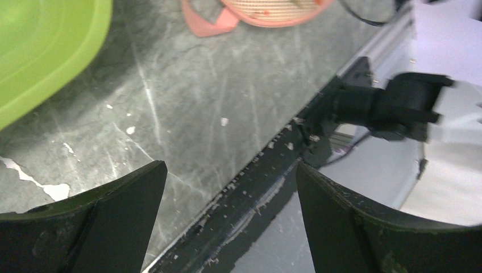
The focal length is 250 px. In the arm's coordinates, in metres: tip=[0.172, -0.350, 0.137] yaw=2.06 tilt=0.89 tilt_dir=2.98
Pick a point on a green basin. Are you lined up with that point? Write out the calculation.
Green basin: pixel (52, 29)
Going straight down, the gripper lands at: (158, 132)
Error right in the picture ≈ -0.078 m
Error up in the picture ≈ 0.087 m
Picture right, in the arm's axes = (cos(yaw), sin(yaw)) = (cos(2.06), sin(2.06)) = (-0.470, 0.883)
Picture up, in the arm's axes = (-sin(yaw), cos(yaw)) = (-0.883, -0.470)
Move = error right * picture right + error up * picture up = -0.078 * (-0.470, 0.883) + 0.087 * (-0.883, -0.470) = (-0.040, -0.110) m
Target = tip + move = (0.172, -0.350) + (-0.040, -0.110) = (0.132, -0.460) m
Length of the move = sqrt((-0.040)^2 + (-0.110)^2) = 0.117 m
Lined up (within 0.02 m)? 0.117 >= 0.02, so no
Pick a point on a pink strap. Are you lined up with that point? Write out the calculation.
Pink strap: pixel (203, 28)
Going straight down, the gripper lands at: (158, 132)
Error right in the picture ≈ 0.050 m
Error up in the picture ≈ 0.105 m
Picture right, in the arm's axes = (cos(yaw), sin(yaw)) = (cos(2.06), sin(2.06)) = (-0.470, 0.883)
Picture up, in the arm's axes = (-sin(yaw), cos(yaw)) = (-0.883, -0.470)
Move = error right * picture right + error up * picture up = 0.050 * (-0.470, 0.883) + 0.105 * (-0.883, -0.470) = (-0.116, -0.005) m
Target = tip + move = (0.172, -0.350) + (-0.116, -0.005) = (0.056, -0.355) m
Length of the move = sqrt((-0.116)^2 + (-0.005)^2) = 0.116 m
Lined up (within 0.02 m)? 0.116 >= 0.02, so no
